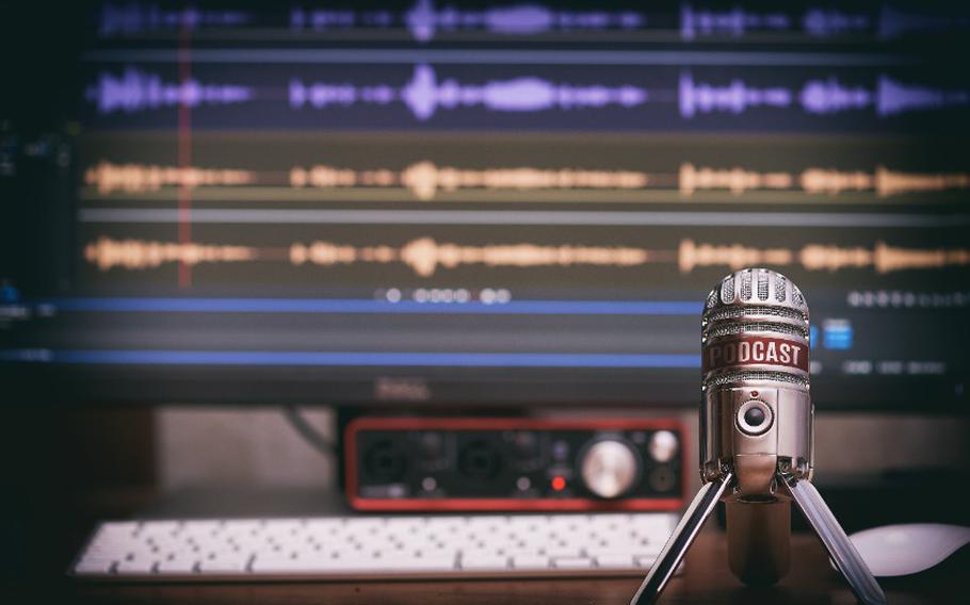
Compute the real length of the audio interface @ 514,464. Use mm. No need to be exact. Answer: Roughly 171 millimetres at its longest.
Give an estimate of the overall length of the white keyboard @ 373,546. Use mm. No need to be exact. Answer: My estimate is 261 millimetres.
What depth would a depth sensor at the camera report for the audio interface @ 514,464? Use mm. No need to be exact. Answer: That's 647 millimetres.
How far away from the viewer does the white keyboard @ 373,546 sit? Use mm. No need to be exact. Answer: About 582 millimetres.
